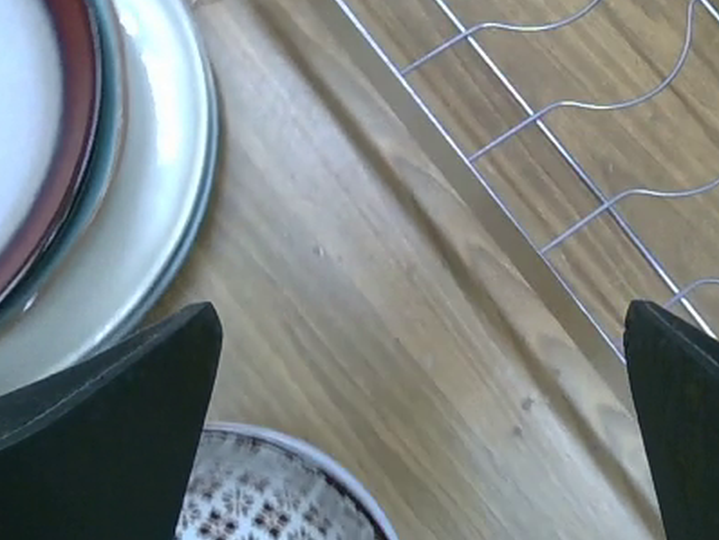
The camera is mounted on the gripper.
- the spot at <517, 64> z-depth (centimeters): 28.6
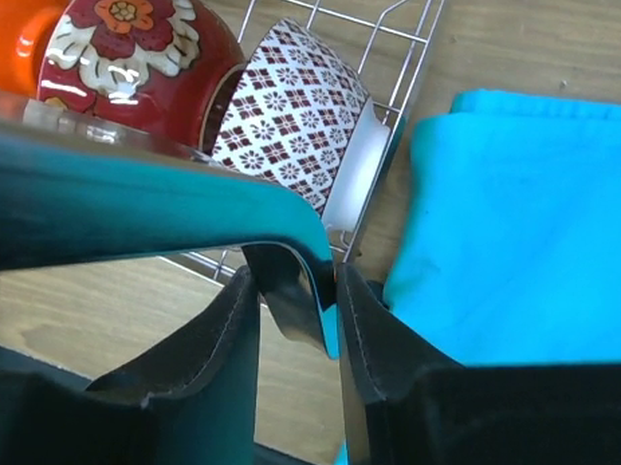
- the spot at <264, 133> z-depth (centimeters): 20.8
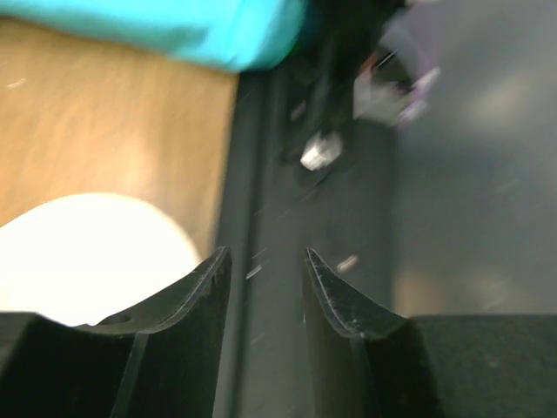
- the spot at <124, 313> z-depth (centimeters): 7.8
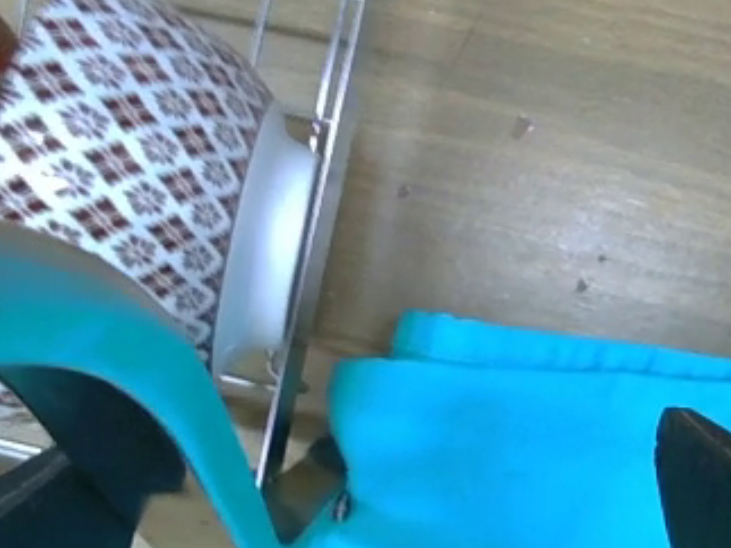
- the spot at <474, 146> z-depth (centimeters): 31.5
